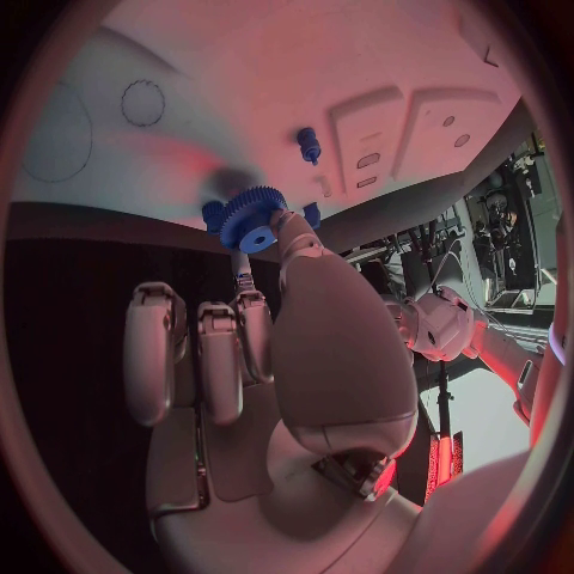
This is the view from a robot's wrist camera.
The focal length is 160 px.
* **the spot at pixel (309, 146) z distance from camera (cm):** 9.1
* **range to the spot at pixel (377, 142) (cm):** 9.8
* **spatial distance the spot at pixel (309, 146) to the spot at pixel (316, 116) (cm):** 1.8
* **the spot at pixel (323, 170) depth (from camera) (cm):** 13.6
